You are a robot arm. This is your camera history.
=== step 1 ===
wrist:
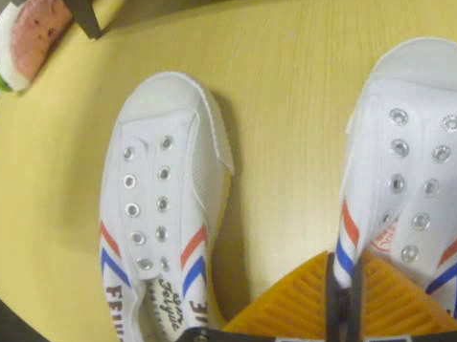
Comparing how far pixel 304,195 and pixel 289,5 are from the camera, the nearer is pixel 304,195.
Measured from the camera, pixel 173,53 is 24 centimeters away.
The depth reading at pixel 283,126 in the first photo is 18 centimeters.
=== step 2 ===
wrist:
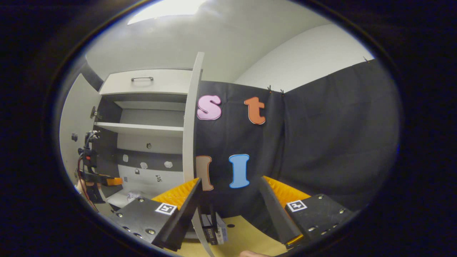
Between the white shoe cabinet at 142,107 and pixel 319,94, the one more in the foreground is the white shoe cabinet at 142,107.
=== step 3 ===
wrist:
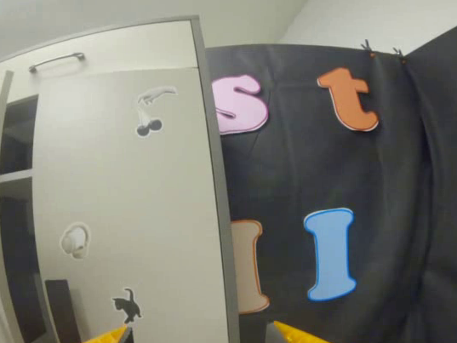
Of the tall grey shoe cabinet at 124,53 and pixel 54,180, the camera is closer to pixel 54,180.
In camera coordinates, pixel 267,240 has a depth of 68 centimeters.
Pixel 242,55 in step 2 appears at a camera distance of 149 centimeters.
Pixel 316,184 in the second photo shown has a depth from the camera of 52 centimeters.
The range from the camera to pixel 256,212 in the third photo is 69 centimeters.
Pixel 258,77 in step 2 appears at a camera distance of 151 centimeters.
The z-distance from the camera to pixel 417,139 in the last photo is 75 centimeters.
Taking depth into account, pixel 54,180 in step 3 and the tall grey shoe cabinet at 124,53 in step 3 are 27 centimeters apart.
